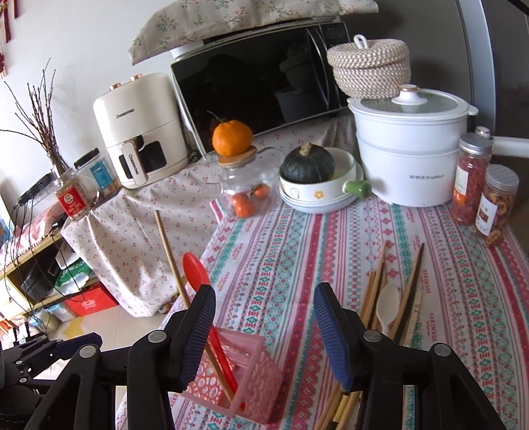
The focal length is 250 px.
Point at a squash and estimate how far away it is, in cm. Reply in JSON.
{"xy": [307, 164], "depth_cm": 42.4}
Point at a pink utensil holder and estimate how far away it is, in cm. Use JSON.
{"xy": [258, 375], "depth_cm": 17.8}
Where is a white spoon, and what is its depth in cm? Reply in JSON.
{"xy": [388, 303], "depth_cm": 27.5}
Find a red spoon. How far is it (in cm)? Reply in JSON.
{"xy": [195, 272], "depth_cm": 20.9}
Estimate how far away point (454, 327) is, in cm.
21.0
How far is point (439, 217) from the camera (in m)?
0.353
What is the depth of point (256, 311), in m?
0.330
